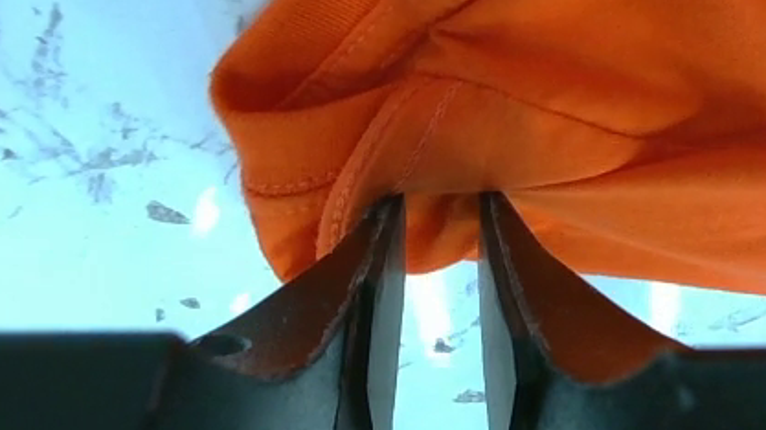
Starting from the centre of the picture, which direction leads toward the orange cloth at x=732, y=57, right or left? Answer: right
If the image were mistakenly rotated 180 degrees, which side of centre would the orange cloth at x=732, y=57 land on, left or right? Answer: left
